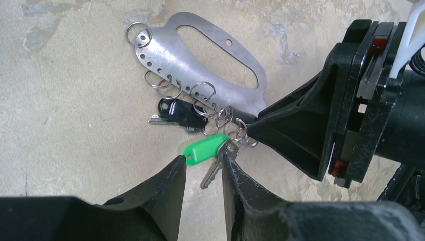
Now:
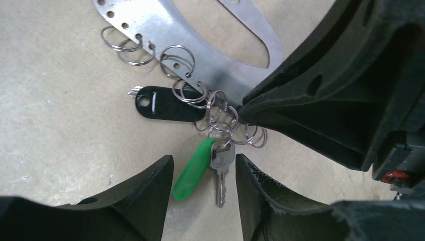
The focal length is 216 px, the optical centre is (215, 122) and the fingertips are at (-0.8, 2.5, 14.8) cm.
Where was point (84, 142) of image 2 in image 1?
[105, 160]
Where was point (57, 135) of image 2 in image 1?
[88, 151]
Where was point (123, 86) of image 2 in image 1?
[150, 112]
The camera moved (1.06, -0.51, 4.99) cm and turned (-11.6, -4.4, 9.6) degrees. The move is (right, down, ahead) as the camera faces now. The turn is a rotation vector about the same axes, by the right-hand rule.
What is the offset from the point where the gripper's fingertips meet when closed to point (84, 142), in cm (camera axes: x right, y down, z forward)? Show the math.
In image 1: (105, 160)
Lens distortion: small
Corrected for the turn = (105, 160) rotated by (11.6, 4.4, -9.6) degrees = (131, 131)
Parallax in x = 131 - 84 = 47 px
Pixels from centre = 131 - 215 = -84 px
Depth = (focal length · move right - pixels from centre · move ahead) / parallax = (216 · 1.06 - (-84) · 4.99) / 47 = (228.96 - (-419.16)) / 47 = 648.12 / 47 = 13.8 cm
Right of the camera = (x - centre x) · depth / focal length = (84 - 215) · 13.8 / 216 = -8.4 cm
Down from the camera = (y - centre y) · depth / focal length = (142 - 122) · 13.8 / 216 = 1.3 cm
From the fingertips = (right, down, depth) - fingertips = (-8.4, 1.3, 13.8) - (-0.8, 2.5, 14.8) = (-7.6, -1.2, -1.0) cm
Between the fingers? no
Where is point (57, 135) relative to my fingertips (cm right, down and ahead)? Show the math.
In image 1: (88, 151)
Lens distortion: small
Corrected for the turn = (88, 151) rotated by (11.6, 4.4, -9.6) degrees = (114, 125)
Parallax in x = 114 - 57 = 57 px
Pixels from centre = 114 - 215 = -101 px
Depth = (focal length · move right - pixels from centre · move ahead) / parallax = (216 · 1.06 - (-101) · 4.99) / 57 = (228.96 - (-503.99)) / 57 = 732.95 / 57 = 12.9 cm
Right of the camera ≈ -9.6 cm
Down from the camera ≈ 0.8 cm
From the fingertips = (right, down, depth) - fingertips = (-9.6, 0.8, 12.9) - (-0.8, 2.5, 14.8) = (-8.8, -1.7, -1.9) cm
Between the fingers? no
